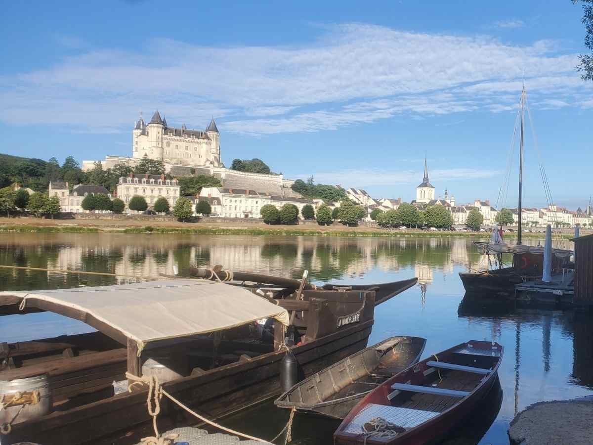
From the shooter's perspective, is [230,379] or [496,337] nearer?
[230,379]

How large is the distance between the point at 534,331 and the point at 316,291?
12.5 m

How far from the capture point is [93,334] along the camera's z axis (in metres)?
11.4

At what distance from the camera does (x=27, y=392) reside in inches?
280

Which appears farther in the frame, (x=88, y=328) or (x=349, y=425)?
(x=88, y=328)

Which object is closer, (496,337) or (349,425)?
(349,425)

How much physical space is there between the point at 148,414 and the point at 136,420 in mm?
242

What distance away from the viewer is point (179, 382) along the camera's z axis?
9023 mm

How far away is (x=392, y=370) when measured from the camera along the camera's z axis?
13172 millimetres

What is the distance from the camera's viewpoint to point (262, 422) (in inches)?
432

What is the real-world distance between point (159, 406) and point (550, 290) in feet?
80.7

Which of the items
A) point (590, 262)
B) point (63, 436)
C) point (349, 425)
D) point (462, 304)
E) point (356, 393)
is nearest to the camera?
point (63, 436)

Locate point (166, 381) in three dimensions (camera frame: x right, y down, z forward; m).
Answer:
(-2.31, 2.82, 9.20)

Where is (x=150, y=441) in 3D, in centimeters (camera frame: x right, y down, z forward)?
(-205, 307, 726)

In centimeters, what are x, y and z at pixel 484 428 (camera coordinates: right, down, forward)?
(406, 446, 1120)

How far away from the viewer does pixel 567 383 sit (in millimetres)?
14414

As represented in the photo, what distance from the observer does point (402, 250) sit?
7088 cm

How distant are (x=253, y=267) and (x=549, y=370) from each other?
1111 inches

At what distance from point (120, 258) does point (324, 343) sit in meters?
35.6

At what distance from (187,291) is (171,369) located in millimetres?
1455

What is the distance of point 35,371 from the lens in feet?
29.0

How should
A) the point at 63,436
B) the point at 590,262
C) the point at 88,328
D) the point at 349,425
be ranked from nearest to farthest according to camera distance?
the point at 63,436 < the point at 349,425 < the point at 88,328 < the point at 590,262

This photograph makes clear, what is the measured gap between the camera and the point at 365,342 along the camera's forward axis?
15875mm
